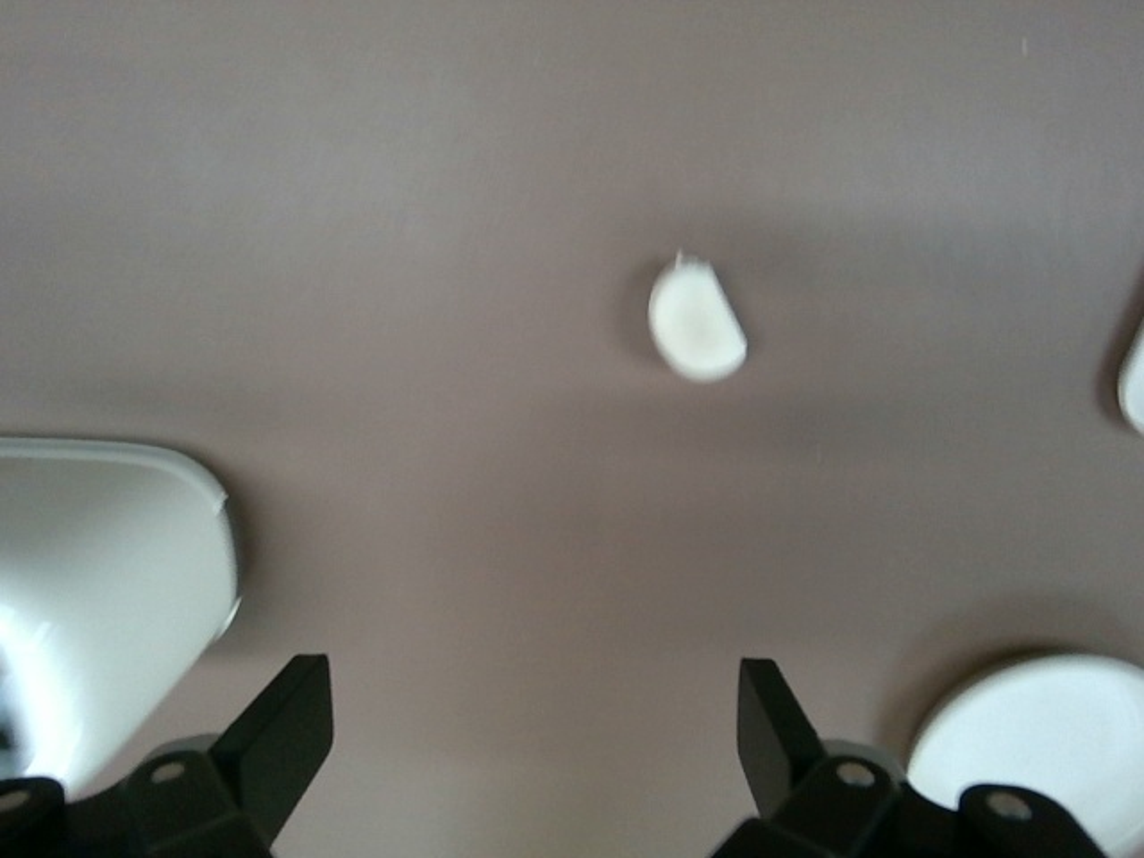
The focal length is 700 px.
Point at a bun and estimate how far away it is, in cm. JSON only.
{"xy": [698, 324], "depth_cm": 37.3}
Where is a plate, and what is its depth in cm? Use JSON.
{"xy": [1046, 744], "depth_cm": 51.0}
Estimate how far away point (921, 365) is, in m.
0.42
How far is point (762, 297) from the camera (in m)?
0.41
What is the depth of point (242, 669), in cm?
48.1
